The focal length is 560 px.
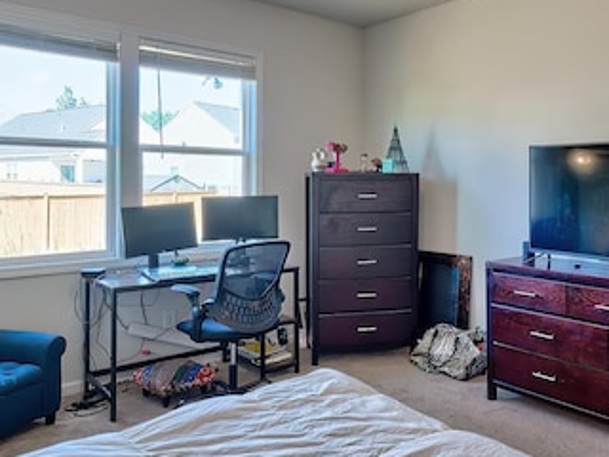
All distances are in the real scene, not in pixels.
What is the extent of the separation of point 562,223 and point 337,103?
254cm

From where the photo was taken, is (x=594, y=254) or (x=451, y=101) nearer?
(x=594, y=254)

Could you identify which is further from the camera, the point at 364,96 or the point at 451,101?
the point at 364,96

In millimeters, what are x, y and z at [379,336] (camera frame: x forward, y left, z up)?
(4407, -611, -836)

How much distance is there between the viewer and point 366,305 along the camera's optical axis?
4371mm

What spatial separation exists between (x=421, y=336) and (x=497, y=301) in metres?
1.33

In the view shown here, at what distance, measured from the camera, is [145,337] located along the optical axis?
4295 mm

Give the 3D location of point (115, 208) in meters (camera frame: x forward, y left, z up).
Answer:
(4.15, 1.26, 0.16)

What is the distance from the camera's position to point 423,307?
4.63 metres

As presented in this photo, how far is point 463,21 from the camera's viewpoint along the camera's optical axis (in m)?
4.14

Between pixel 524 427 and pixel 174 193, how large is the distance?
9.58 ft

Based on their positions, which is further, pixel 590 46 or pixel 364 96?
pixel 364 96

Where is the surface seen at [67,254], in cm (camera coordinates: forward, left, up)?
(401, 149, -15)

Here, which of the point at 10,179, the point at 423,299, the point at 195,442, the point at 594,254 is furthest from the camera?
the point at 423,299

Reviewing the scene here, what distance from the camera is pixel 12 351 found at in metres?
3.56

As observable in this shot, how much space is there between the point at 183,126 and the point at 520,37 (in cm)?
259

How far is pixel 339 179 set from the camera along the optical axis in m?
4.27

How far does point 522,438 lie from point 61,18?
375 cm

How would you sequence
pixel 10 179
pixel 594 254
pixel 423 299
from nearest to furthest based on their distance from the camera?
pixel 594 254 < pixel 10 179 < pixel 423 299

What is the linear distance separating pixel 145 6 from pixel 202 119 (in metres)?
0.88

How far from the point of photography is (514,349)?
10.7 feet

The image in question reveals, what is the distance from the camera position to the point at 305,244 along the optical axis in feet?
16.2

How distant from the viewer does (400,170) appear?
179 inches
